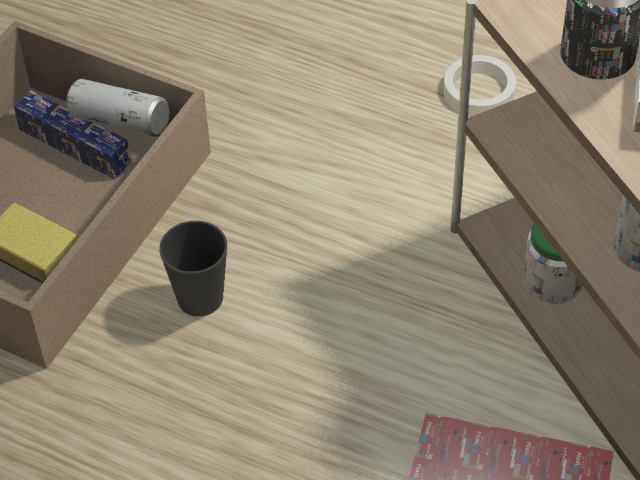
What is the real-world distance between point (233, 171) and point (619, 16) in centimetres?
69.5

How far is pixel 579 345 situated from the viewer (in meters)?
1.874

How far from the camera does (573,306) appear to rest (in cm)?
191.1

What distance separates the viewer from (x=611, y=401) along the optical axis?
182.3cm

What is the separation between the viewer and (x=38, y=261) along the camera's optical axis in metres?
1.946

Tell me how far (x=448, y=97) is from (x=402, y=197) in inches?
7.29

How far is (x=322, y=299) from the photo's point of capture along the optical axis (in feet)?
6.390

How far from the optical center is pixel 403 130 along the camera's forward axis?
212.8cm

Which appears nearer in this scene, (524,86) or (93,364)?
(93,364)

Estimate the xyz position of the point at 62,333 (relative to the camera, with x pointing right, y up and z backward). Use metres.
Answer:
(-0.316, -0.115, -1.894)

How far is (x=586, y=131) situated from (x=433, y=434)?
1.399 ft

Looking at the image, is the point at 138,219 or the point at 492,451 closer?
the point at 492,451

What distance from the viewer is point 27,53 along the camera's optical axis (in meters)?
2.133

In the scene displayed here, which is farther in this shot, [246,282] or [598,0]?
[246,282]

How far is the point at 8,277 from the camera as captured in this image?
1.977 metres

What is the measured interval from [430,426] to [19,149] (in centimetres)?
71.2

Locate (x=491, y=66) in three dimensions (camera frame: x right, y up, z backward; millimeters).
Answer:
(242, 245, -2178)
